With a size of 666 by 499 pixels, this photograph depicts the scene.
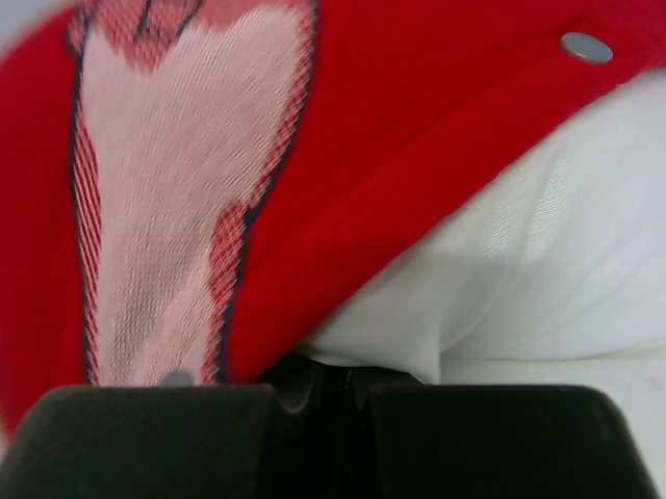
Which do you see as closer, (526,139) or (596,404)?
(596,404)

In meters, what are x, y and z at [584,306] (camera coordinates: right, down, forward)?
(0.069, 0.014, 0.112)

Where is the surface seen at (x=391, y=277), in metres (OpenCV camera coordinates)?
(0.013, 0.005, 0.095)

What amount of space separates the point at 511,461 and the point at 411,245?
6.5 centimetres

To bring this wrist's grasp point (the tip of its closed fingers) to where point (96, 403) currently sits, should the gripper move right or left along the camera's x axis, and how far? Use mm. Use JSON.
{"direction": "left", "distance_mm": 18}

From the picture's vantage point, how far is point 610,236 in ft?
0.355

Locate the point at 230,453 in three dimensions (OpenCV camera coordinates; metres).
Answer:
(-0.008, 0.016, 0.033)

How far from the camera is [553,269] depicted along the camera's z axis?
4.19 inches

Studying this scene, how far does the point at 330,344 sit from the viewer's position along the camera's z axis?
9.5 cm

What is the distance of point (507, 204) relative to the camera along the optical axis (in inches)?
3.96

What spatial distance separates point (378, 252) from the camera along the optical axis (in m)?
0.093

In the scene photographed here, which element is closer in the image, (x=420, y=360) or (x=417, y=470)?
(x=417, y=470)

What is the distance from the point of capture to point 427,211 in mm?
96

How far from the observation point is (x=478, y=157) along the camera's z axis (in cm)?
10.0

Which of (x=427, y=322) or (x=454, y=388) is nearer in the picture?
(x=454, y=388)

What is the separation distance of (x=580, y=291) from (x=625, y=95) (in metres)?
0.053

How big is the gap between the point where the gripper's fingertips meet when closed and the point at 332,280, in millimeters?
59

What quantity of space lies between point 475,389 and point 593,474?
0.010 metres

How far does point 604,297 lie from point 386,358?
66mm

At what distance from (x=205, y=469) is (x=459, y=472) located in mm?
20

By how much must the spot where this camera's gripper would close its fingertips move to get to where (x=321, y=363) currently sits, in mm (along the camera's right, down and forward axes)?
(-1, 1, -55)

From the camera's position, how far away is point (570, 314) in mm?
113

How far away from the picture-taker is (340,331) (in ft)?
0.310
